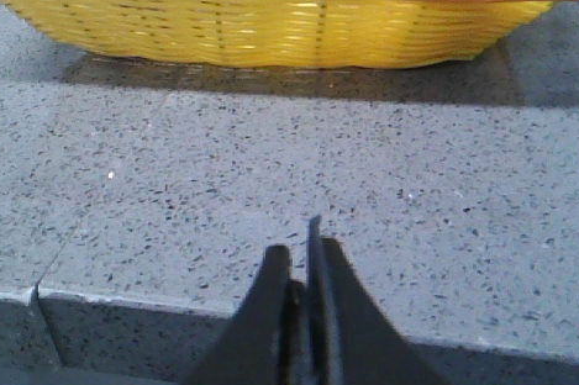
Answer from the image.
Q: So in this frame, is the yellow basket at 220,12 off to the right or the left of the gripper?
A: left
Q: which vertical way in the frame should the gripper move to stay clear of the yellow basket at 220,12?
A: down
